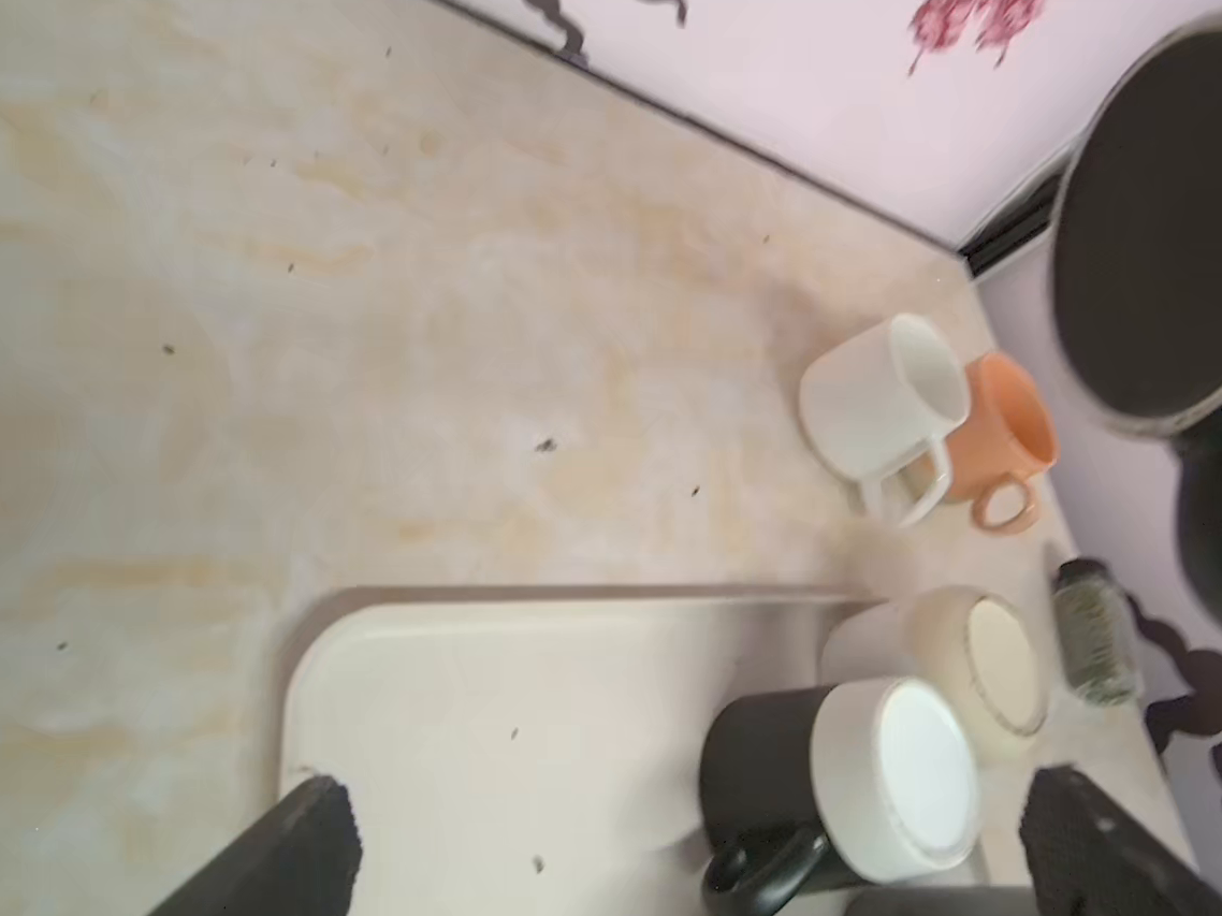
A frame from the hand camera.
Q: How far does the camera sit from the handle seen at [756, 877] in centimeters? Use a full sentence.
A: The camera is separated from the handle seen at [756, 877] by 28.5 centimeters.
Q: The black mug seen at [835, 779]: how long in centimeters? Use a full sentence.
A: The maximum extent of the black mug seen at [835, 779] is roughly 12.3 centimeters.
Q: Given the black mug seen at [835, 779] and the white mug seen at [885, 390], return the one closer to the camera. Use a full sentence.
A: Of the black mug seen at [835, 779] and the white mug seen at [885, 390], the lower depth value goes to the black mug.
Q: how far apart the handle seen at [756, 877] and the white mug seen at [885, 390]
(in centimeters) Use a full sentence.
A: Going straight from the handle seen at [756, 877] to the white mug seen at [885, 390] covers 27.9 centimeters.
